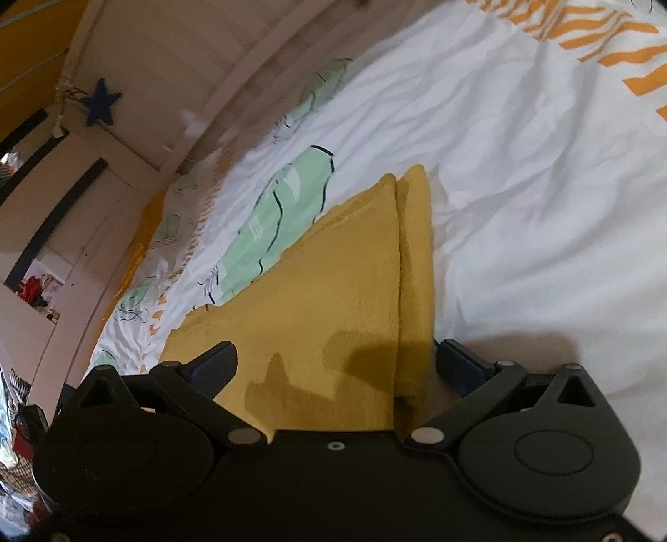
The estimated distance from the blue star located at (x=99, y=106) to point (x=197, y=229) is 92.2 centimeters.
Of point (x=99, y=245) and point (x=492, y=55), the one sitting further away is point (x=99, y=245).
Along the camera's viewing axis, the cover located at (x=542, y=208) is 11.2 centimeters out.
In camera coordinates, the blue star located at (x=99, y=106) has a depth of 90.7 centimeters.
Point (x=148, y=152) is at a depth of 115.7 centimeters.
